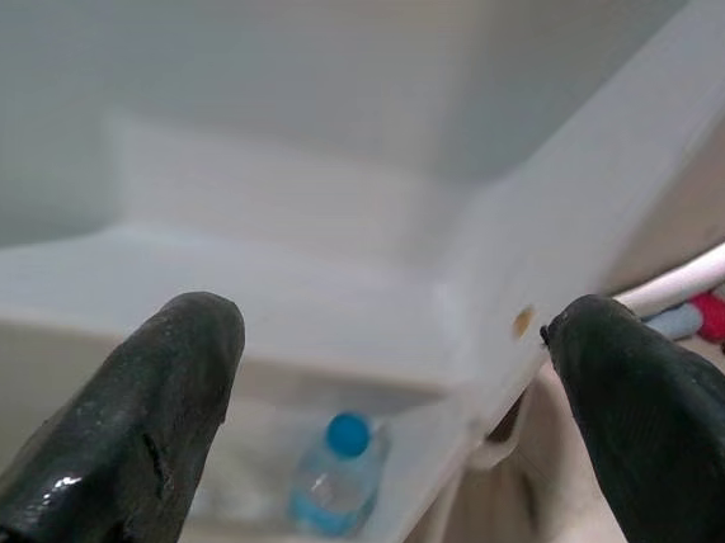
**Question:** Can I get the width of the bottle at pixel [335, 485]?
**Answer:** 5.5 cm

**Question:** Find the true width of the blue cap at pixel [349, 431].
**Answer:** 2.7 cm

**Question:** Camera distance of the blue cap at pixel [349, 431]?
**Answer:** 32.2 cm

